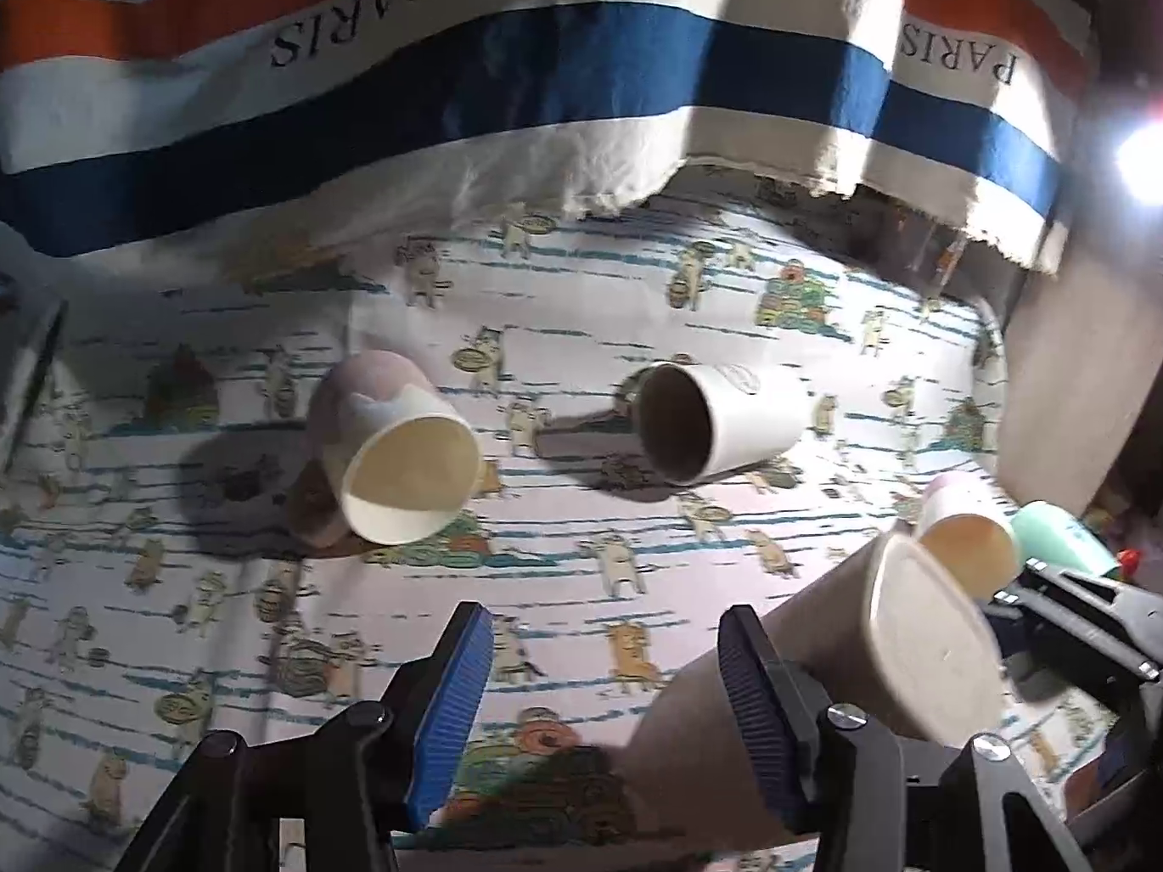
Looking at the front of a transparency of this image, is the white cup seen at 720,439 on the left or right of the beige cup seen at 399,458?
right
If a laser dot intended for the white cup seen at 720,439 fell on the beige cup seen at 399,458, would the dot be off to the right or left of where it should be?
left
